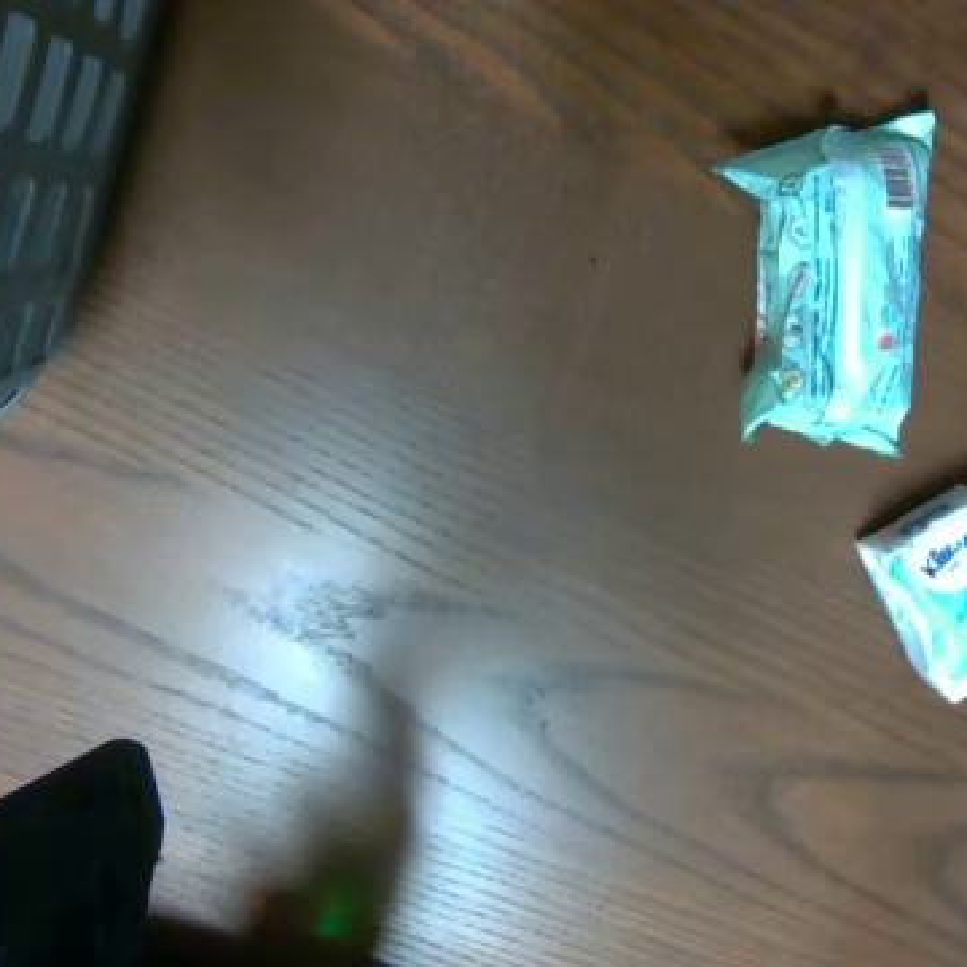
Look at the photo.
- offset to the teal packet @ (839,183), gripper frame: 9.1 cm to the right, 3.4 cm up, 24.4 cm forward.
